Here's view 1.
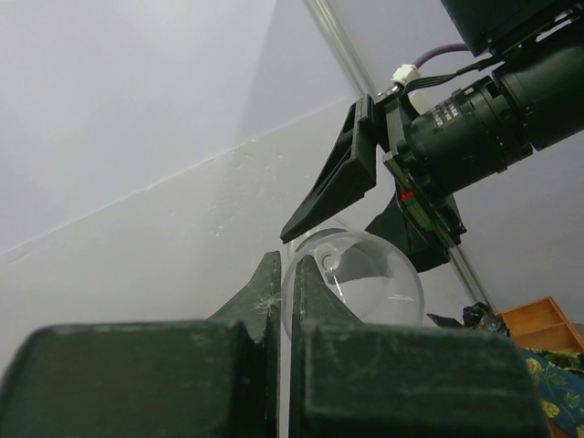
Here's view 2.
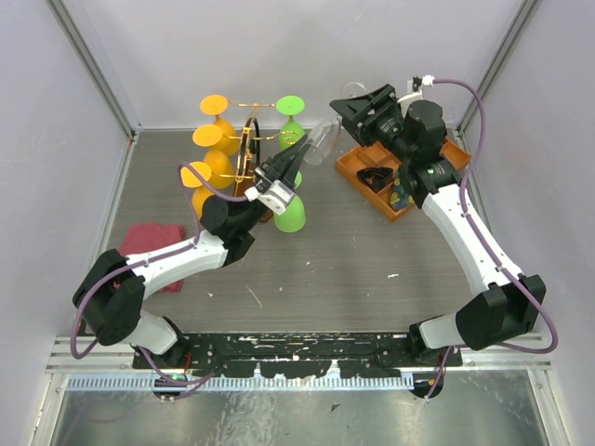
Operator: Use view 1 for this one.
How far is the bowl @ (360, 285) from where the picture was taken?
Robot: About 15.2 cm
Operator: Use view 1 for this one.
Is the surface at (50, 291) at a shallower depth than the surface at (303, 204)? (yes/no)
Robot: No
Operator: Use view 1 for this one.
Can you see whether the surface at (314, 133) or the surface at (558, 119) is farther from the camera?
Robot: The surface at (314, 133)
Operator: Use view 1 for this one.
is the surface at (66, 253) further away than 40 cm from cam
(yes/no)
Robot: Yes
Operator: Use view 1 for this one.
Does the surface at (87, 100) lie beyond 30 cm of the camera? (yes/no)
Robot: Yes
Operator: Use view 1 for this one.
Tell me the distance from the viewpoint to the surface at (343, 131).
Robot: About 26.3 cm
